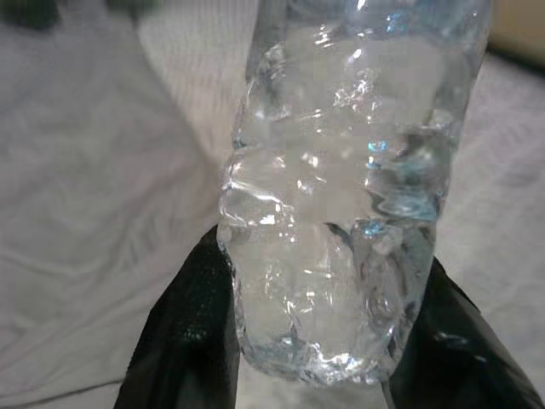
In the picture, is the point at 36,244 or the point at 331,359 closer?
the point at 331,359

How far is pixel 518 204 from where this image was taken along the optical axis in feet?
1.131

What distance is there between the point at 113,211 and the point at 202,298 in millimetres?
324

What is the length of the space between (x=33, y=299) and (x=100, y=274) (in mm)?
54

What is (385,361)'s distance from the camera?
0.214ft

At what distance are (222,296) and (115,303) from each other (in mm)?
215

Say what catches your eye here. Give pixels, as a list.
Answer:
- bottle [332,214]

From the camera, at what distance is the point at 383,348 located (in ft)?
0.211

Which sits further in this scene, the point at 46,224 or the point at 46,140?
the point at 46,140

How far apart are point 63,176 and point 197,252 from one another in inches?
15.51

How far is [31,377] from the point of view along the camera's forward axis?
216mm

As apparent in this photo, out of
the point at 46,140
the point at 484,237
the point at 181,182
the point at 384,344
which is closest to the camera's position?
the point at 384,344

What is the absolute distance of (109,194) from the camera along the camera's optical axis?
0.370 m

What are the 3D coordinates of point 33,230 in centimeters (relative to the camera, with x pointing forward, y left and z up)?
(34.0, 23.7, -2.5)

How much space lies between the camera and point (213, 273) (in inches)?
2.73

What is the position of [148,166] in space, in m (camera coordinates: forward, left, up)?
(0.399, 0.144, 0.045)

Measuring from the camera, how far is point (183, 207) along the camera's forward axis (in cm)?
34.5

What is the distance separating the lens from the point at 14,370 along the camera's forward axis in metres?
0.222
